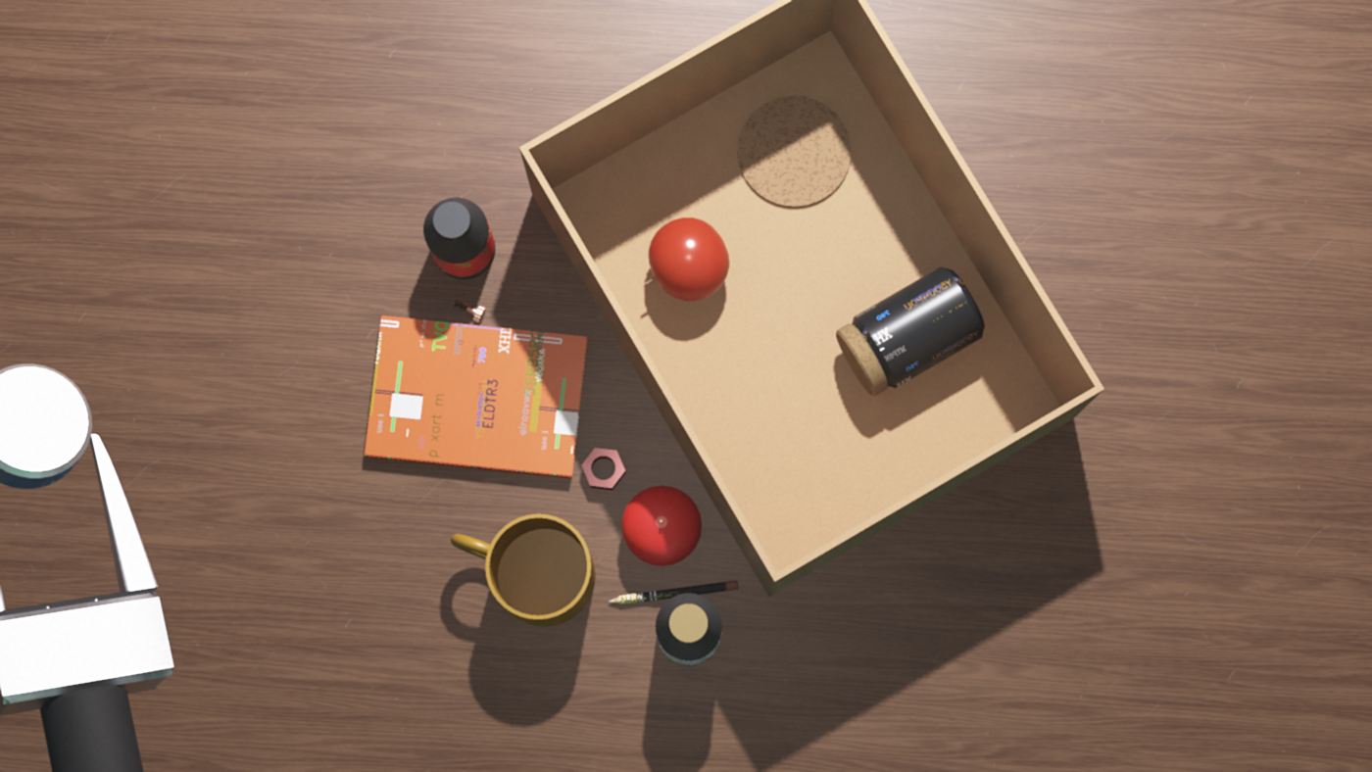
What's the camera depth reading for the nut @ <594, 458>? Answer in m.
2.24
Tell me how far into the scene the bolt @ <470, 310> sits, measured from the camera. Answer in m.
2.27
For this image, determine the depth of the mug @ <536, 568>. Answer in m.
2.24
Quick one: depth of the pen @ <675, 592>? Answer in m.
2.23
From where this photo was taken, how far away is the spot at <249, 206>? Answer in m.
2.29
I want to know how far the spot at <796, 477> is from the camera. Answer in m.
2.25
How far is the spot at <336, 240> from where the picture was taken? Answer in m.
2.29
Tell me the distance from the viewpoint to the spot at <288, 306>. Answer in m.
2.28
